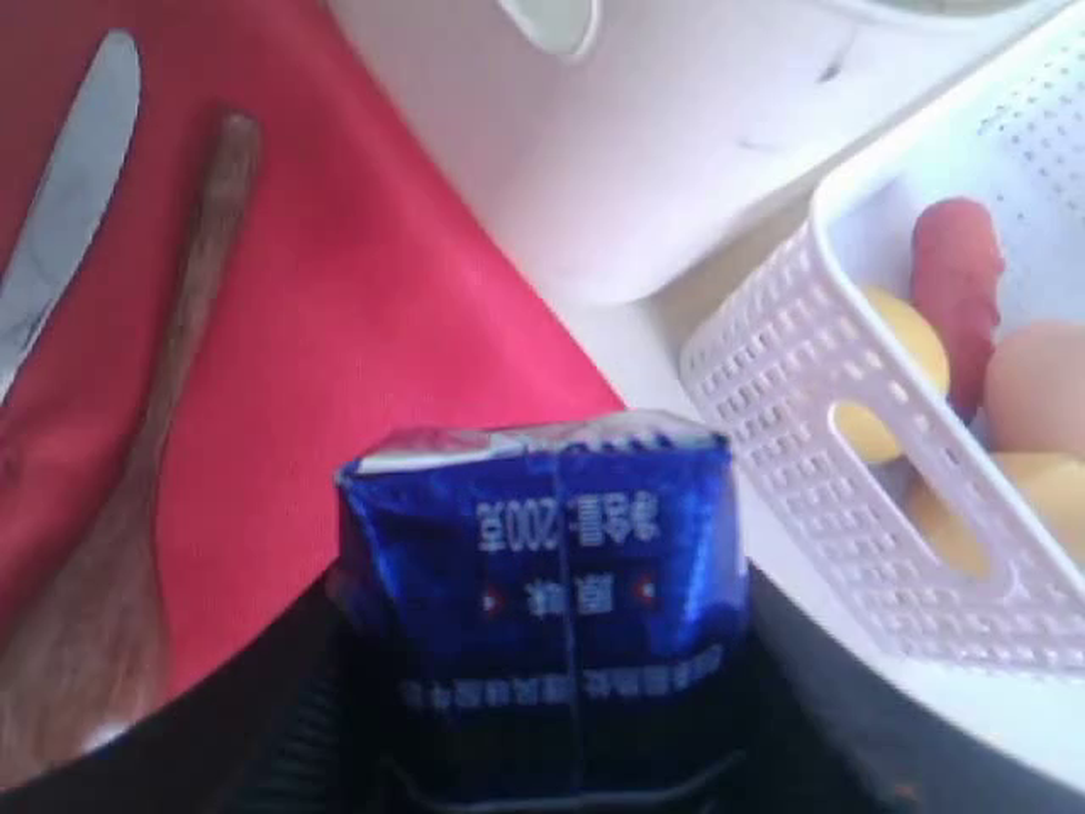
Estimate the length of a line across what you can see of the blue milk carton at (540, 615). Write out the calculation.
Actual size ≈ 4.1 cm
Endpoints: (355, 632), (745, 597)
Apparent size = √((745 - 355)² + (632 - 597)²) = 392 px
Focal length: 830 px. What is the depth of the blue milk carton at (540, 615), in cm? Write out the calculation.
Depth = focal length × actual size / apparent size = 830 × 4.1 / 392 = 8.7 cm
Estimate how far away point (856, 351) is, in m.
0.196
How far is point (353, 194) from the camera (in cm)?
24.5
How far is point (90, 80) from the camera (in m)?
0.235
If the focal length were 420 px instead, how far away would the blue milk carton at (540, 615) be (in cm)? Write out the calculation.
Depth = focal length × actual size / apparent size = 420 × 4.1 / 392 = 4.4 cm
